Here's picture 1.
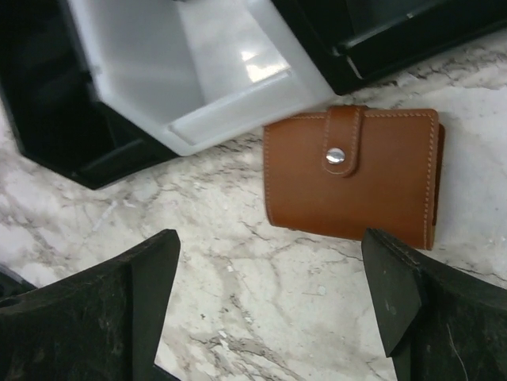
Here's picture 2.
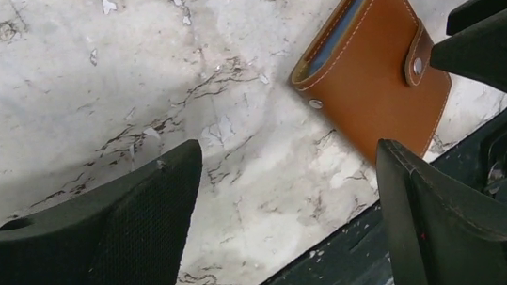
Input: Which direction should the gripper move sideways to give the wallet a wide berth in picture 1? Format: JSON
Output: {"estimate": "left"}
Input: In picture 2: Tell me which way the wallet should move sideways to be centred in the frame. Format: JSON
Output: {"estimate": "left"}
